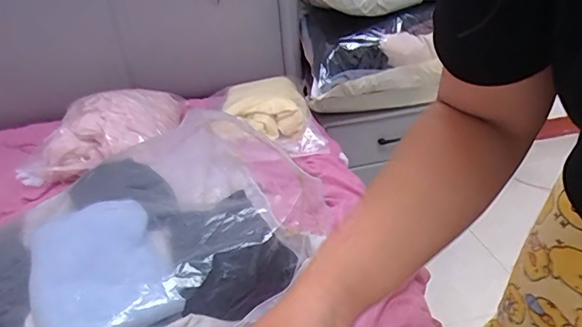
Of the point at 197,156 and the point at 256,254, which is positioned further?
the point at 197,156

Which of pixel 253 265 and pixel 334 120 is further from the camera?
pixel 334 120

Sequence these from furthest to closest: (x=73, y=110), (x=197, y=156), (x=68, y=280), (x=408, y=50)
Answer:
(x=408, y=50) > (x=73, y=110) > (x=197, y=156) > (x=68, y=280)

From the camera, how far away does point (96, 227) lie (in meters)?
0.597

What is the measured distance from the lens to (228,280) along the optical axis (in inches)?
21.54

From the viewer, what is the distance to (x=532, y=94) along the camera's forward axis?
0.356 m

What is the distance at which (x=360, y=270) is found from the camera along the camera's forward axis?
32.7 cm

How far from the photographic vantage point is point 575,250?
0.461 meters

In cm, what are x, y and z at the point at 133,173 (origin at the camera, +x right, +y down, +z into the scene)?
(-24.4, 1.6, 71.6)

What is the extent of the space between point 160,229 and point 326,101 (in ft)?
2.454

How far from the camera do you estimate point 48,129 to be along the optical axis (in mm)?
1276

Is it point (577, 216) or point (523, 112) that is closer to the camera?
point (523, 112)

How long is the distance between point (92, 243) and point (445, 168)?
0.435 meters

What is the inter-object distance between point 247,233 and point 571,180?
14.18 inches

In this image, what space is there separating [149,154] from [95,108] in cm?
32.3

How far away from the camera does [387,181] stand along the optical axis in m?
0.354

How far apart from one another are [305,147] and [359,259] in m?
0.687

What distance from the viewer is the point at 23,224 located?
0.665 meters

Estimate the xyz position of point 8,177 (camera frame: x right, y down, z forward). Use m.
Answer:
(-0.622, 0.030, 1.015)

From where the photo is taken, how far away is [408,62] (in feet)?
3.887

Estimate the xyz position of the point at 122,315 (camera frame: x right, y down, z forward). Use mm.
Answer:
(-183, 165, 500)

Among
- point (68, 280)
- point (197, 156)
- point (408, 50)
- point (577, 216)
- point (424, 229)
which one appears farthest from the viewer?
point (408, 50)

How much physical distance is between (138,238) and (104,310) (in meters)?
0.099
